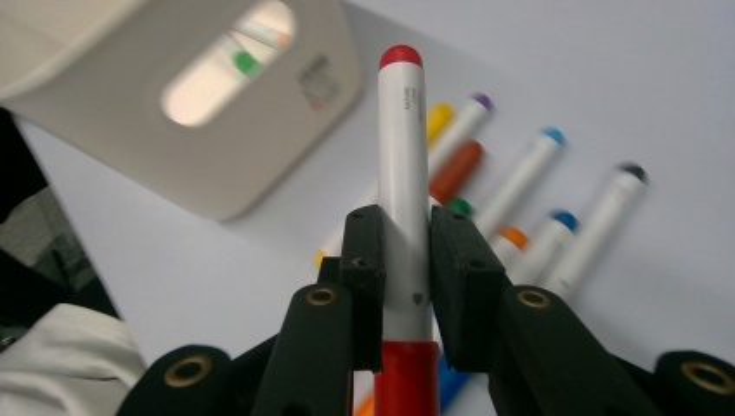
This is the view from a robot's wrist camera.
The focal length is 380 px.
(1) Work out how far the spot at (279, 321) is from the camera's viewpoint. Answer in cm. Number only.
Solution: 23.3
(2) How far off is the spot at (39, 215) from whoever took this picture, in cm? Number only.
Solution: 146.6
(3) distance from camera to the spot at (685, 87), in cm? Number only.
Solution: 22.2
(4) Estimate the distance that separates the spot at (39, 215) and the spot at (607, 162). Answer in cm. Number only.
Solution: 189.8
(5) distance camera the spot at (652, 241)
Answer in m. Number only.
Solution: 0.192
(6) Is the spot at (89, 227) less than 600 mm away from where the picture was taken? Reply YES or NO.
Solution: YES.
